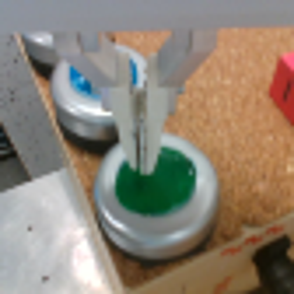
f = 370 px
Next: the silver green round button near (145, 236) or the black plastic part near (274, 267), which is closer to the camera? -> The silver green round button
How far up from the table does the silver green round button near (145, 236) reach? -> 3.6 cm
